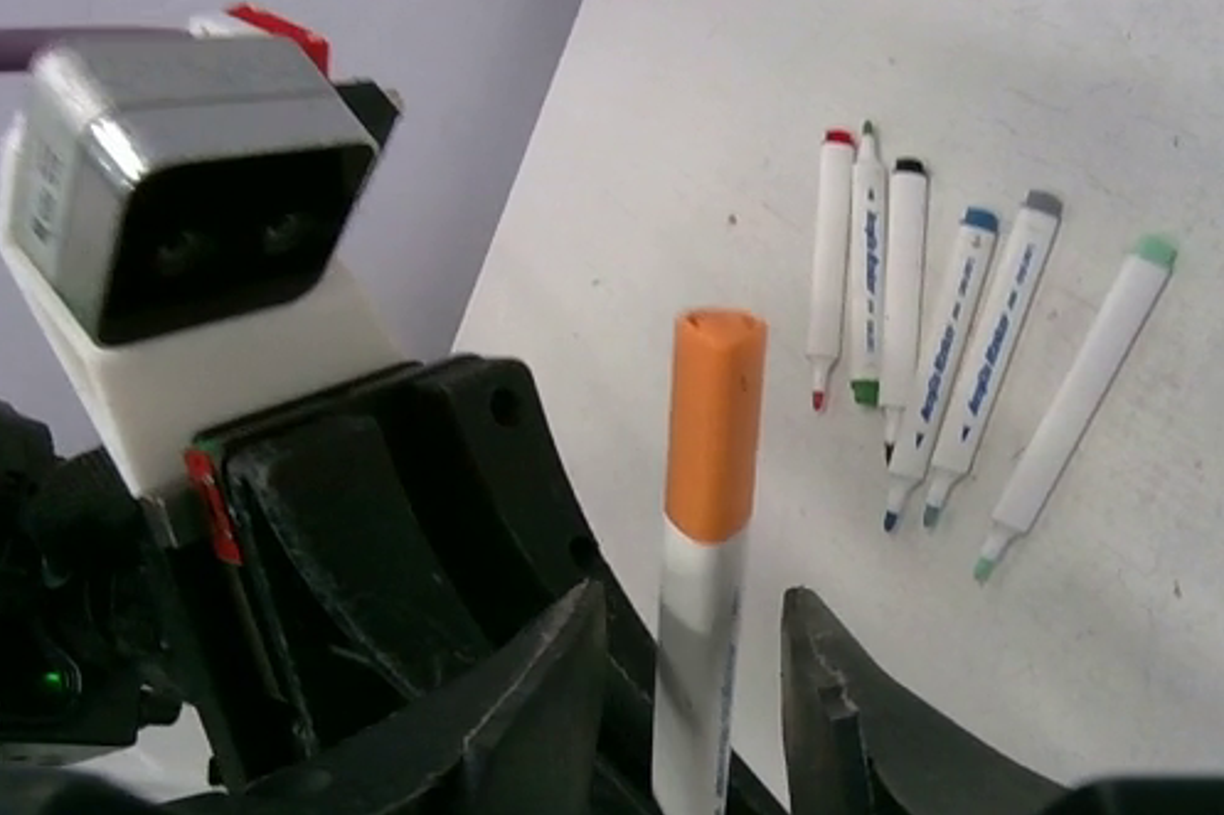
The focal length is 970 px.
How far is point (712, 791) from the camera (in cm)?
16.1
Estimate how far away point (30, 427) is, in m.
0.203
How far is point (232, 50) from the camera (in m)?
0.143
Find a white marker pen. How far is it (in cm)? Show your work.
Location: (833, 220)
Endpoints: (819, 410), (840, 130)
Apparent size = sqrt((840 - 819)**2 + (410 - 130)**2) = 281 px
Actual size ~ 11.2 cm
Depth = focal length * actual size / apparent size = 970 * 11.2 / 281 = 38.7 cm
